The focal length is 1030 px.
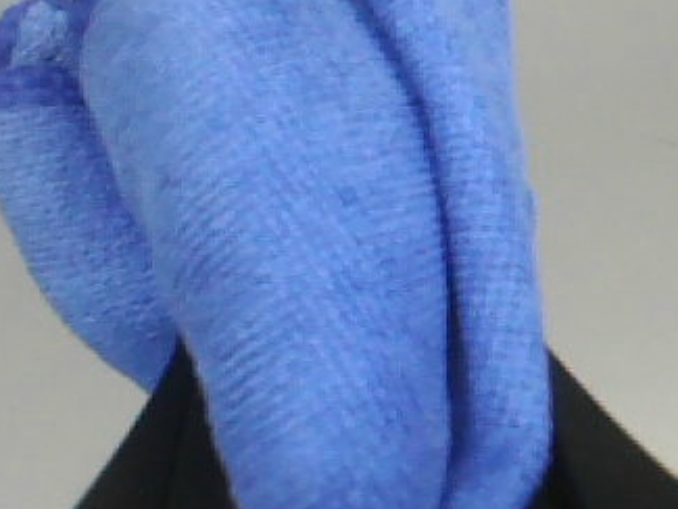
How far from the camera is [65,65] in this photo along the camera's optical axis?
0.12 m

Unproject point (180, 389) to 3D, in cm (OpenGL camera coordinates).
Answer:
(-1.5, -1.3, -10.2)

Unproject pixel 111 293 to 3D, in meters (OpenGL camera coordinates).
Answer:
(-0.025, -0.004, -0.115)

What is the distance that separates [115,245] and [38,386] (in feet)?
3.35

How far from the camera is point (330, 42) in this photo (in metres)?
0.11

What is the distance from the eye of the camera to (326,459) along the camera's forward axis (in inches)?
3.57

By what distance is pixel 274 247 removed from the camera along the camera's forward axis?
99 mm

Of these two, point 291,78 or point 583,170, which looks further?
point 583,170

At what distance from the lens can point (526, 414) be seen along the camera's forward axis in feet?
0.31

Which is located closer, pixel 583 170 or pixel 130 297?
pixel 130 297

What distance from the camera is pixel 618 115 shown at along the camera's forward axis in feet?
4.27

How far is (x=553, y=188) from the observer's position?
4.071 ft

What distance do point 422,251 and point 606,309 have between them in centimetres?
111.6

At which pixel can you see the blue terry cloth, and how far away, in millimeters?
(297, 222), 99 millimeters

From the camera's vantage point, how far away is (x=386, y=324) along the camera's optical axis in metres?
0.10

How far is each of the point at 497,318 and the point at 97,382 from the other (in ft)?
3.38

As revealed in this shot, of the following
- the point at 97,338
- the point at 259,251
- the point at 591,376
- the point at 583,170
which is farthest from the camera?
the point at 583,170
